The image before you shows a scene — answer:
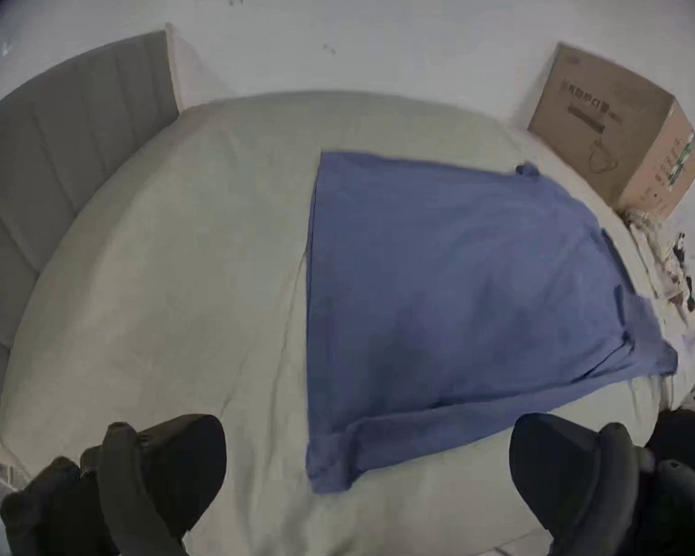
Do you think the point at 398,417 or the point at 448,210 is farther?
the point at 448,210

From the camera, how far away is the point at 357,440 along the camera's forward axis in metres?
0.175

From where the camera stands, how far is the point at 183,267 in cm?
27.6

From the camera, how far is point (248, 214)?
33.6 cm

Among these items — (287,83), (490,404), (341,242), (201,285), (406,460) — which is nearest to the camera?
(406,460)

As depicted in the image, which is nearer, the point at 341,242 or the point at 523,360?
the point at 523,360

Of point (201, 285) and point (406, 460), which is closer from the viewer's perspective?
point (406, 460)

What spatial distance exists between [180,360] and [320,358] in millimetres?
138

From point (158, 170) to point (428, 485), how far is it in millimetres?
690

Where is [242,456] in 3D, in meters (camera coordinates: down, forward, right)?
(0.139, 0.163, -0.087)

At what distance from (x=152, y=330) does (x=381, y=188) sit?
36.4 cm

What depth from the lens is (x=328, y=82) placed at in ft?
2.573

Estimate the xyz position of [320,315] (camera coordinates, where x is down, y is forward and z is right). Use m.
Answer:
(0.036, 0.245, -0.026)

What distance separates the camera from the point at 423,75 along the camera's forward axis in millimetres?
760

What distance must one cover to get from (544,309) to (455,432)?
0.671 feet

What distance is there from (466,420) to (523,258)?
0.839 ft

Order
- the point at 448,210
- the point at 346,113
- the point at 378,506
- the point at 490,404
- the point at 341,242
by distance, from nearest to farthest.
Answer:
1. the point at 378,506
2. the point at 490,404
3. the point at 341,242
4. the point at 448,210
5. the point at 346,113

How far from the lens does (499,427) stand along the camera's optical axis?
0.180 m

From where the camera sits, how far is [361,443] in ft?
0.569

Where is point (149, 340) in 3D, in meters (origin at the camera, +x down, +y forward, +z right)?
(0.061, 0.216, -0.209)

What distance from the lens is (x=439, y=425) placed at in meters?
0.182

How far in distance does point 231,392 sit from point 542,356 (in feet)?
1.054

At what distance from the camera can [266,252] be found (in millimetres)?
293
